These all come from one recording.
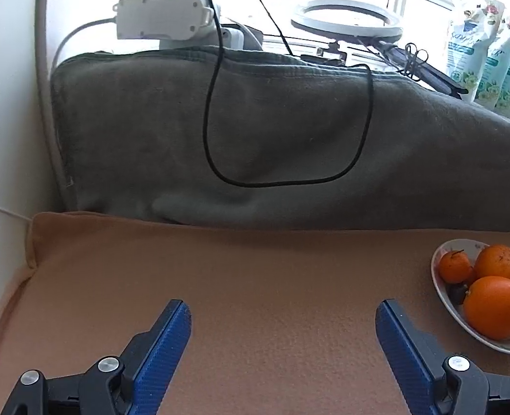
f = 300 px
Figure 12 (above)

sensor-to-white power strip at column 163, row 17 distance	25 centimetres
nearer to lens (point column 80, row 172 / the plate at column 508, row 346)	the plate at column 508, row 346
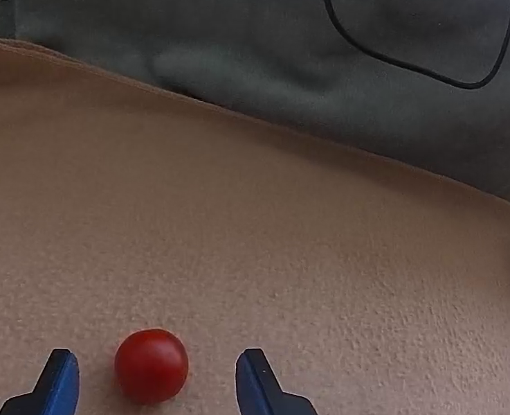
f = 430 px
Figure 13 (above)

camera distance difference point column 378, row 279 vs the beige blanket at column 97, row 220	5 centimetres
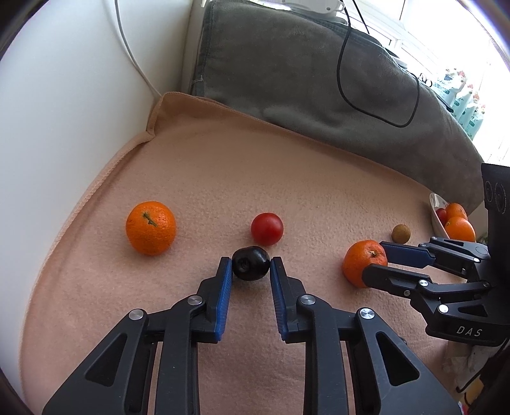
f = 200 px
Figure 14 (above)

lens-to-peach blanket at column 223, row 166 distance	20 centimetres
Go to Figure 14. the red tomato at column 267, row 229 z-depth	14 centimetres
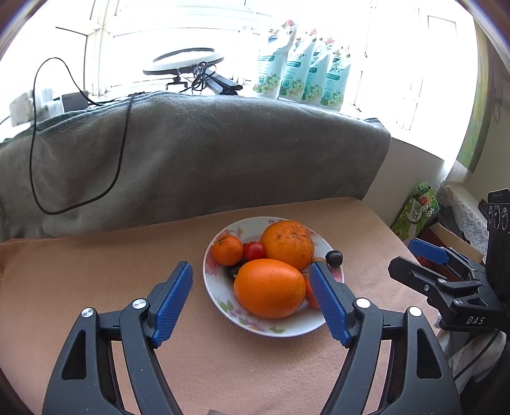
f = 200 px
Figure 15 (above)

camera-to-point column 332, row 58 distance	36 centimetres
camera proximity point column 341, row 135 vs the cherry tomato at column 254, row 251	the cherry tomato at column 254, row 251
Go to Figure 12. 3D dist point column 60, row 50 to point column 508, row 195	63 centimetres
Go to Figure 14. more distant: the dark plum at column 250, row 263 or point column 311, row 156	point column 311, row 156
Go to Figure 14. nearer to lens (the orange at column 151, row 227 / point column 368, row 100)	the orange at column 151, row 227
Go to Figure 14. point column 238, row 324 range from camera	11 centimetres
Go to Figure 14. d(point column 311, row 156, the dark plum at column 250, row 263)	19 centimetres
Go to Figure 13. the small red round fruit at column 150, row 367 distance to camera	12 centimetres
